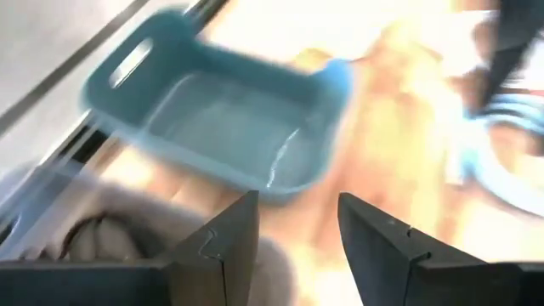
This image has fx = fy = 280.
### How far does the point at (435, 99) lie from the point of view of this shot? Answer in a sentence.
The depth of the point at (435, 99) is 13.3 inches.

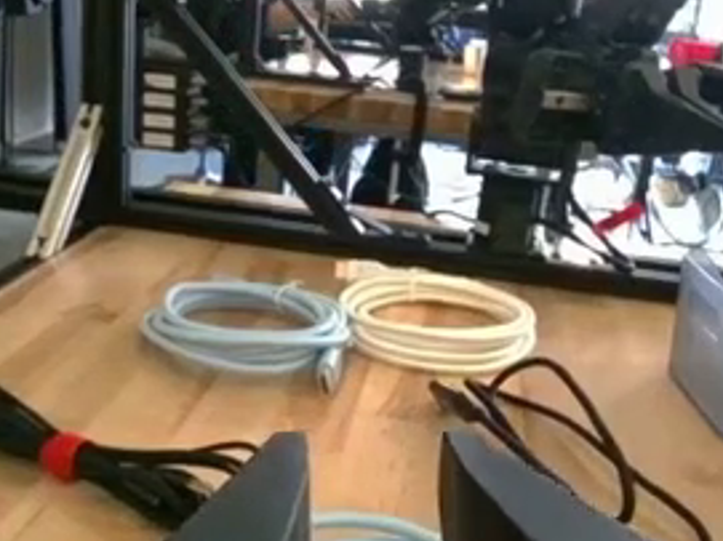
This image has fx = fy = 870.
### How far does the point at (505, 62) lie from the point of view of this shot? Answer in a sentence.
The depth of the point at (505, 62) is 24.8 inches.

